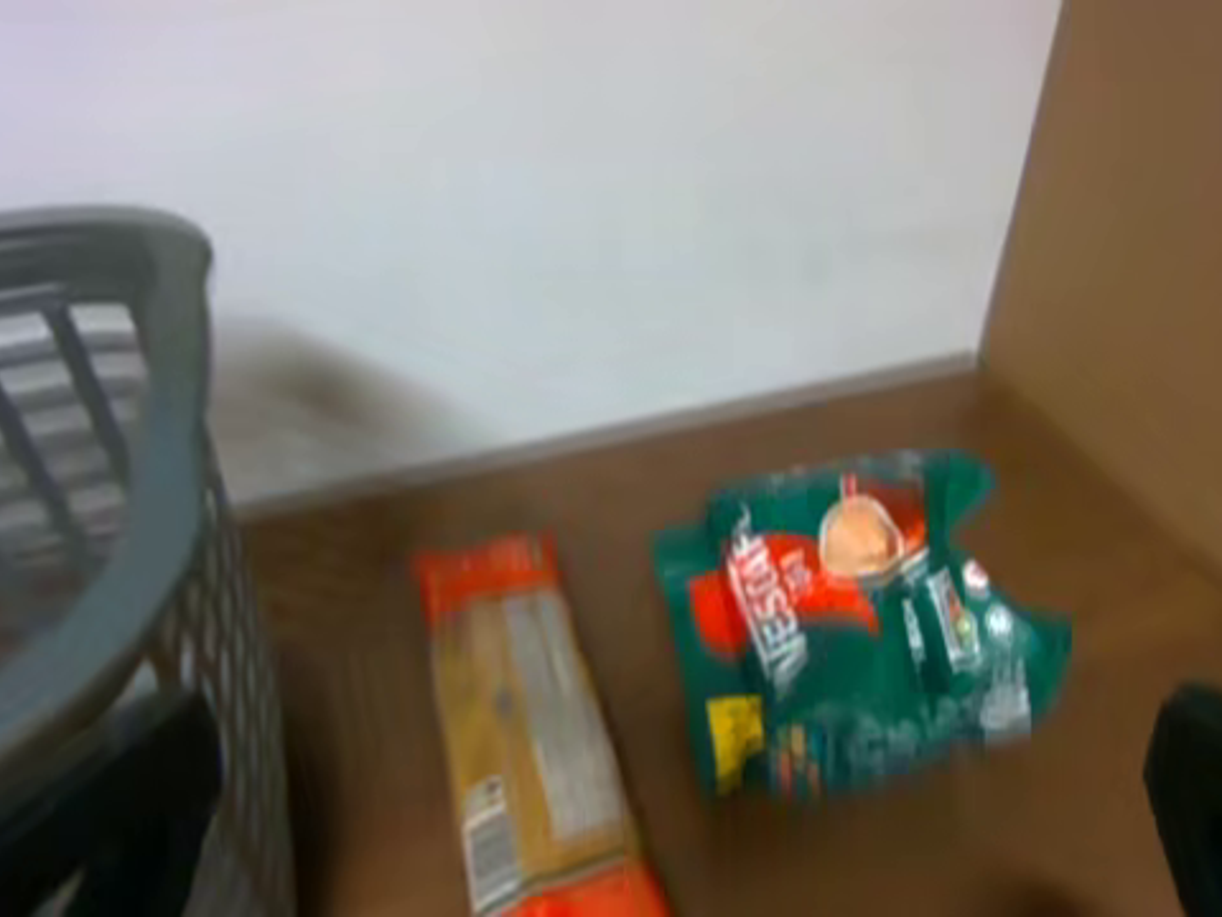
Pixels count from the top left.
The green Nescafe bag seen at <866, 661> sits 0.42 m from the camera.
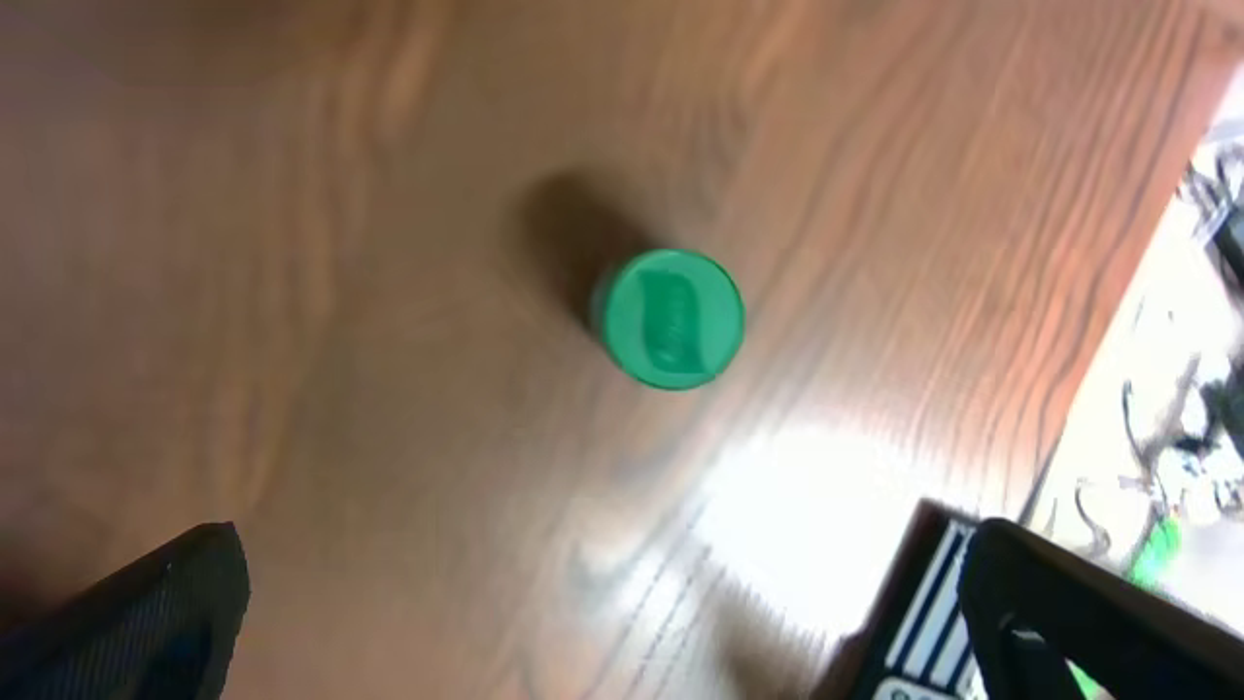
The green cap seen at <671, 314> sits 0.29 m from the camera.
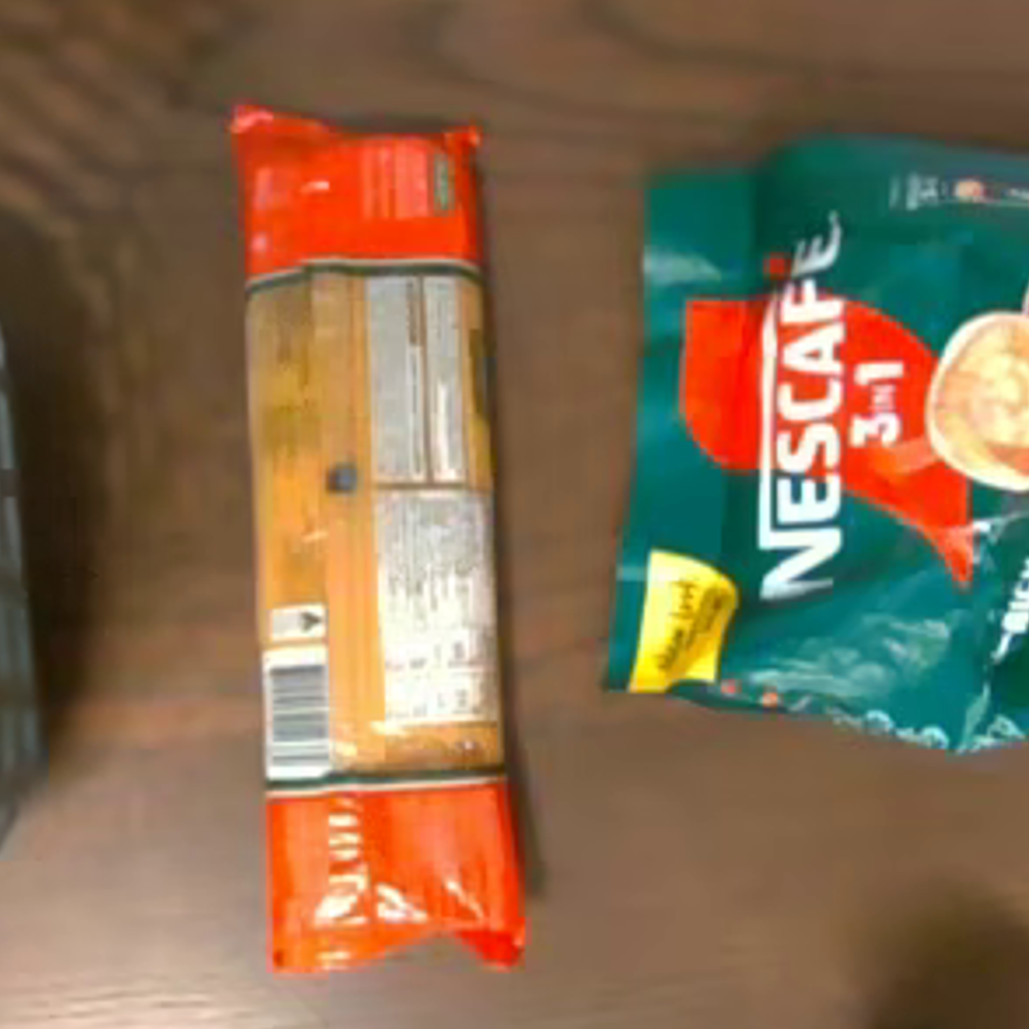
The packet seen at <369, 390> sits 0.40 m from the camera.
